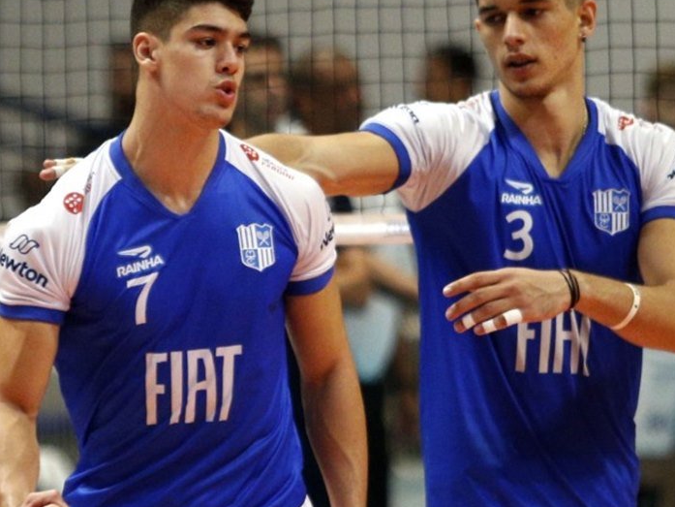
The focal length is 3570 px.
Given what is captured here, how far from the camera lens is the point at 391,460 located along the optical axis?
678 inches

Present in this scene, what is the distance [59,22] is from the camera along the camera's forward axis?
1886 cm

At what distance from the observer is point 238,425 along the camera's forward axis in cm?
867

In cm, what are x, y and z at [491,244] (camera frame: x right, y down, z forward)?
(42, -2, 962)

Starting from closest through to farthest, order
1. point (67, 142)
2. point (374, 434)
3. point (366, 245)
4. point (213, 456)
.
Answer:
point (213, 456) < point (374, 434) < point (366, 245) < point (67, 142)

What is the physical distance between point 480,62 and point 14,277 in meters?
12.4

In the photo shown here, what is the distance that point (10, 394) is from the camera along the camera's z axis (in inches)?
330

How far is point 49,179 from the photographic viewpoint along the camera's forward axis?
9.50 m

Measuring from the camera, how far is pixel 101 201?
8.55 m

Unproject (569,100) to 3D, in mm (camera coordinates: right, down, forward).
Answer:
(641, -422, 9844)

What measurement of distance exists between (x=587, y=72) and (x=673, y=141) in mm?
8162

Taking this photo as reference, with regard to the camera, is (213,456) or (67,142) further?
(67,142)

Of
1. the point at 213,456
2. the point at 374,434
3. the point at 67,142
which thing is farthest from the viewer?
the point at 67,142

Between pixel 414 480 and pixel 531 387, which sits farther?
pixel 414 480

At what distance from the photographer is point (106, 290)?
8.44 metres

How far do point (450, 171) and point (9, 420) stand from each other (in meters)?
1.79

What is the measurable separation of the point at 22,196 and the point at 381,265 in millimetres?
2970

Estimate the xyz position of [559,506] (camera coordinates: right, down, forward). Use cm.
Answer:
(59, 67, 947)

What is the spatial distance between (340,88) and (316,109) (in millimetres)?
131

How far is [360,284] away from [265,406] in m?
5.89

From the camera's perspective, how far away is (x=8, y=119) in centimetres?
2212

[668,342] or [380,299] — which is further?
[380,299]

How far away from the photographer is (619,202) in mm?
9764
